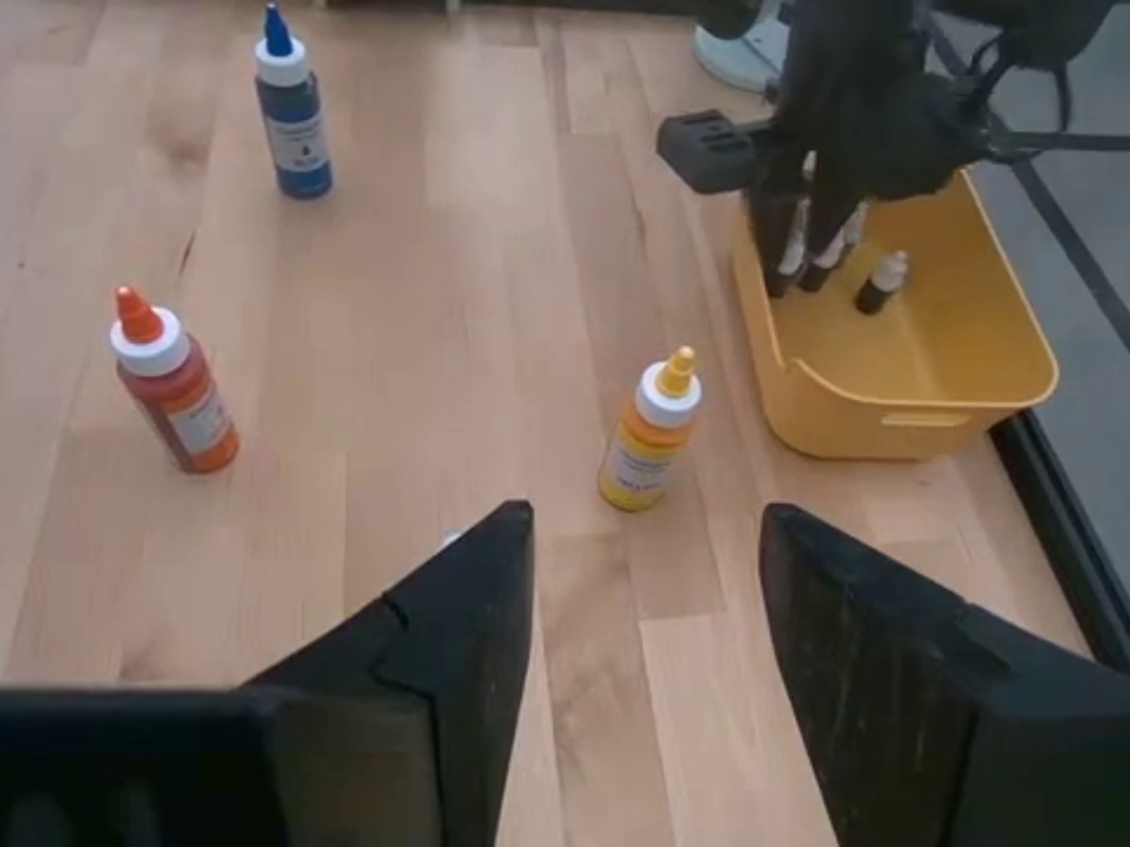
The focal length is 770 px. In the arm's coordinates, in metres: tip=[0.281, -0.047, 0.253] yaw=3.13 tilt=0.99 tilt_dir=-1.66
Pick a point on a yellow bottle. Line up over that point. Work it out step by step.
Yellow bottle: pixel (653, 431)
Going straight down, the gripper lands at: (520, 819)
Offset right in the picture ≈ 0.047 m
Offset up in the picture ≈ 0.147 m
Picture right, in the arm's axes = (cos(yaw), sin(yaw)) = (cos(3.13), sin(3.13)) = (-1.000, 0.012)
Picture up, in the arm's axes = (-sin(yaw), cos(yaw)) = (-0.012, -1.000)
Move = offset right · picture right + offset up · picture up = 0.047 · (-1.000, 0.012) + 0.147 · (-0.012, -1.000) = (-0.049, -0.146) m
New position = tip + move = (0.281, -0.047) + (-0.049, -0.146) = (0.232, -0.193) m
Length of the move = √((-0.049)² + (-0.146)²) = 0.154 m
Lined up to begin with (within 0.02 m)? 0.154 ≥ 0.02, so no
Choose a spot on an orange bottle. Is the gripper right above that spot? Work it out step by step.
Orange bottle: pixel (161, 361)
Going straight down, the gripper lands at: (520, 819)
Offset right in the picture ≈ -0.164 m
Offset up in the picture ≈ 0.152 m
Picture right, in the arm's axes = (cos(yaw), sin(yaw)) = (cos(3.13), sin(3.13)) = (-1.000, 0.012)
Picture up, in the arm's axes = (-sin(yaw), cos(yaw)) = (-0.012, -1.000)
Move = offset right · picture right + offset up · picture up = -0.164 · (-1.000, 0.012) + 0.152 · (-0.012, -1.000) = (0.162, -0.154) m
New position = tip + move = (0.281, -0.047) + (0.162, -0.154) = (0.443, -0.201) m
Length of the move = √(0.162² + (-0.154)²) = 0.224 m
Lined up (within 0.02 m)? 0.224 ≥ 0.02, so no
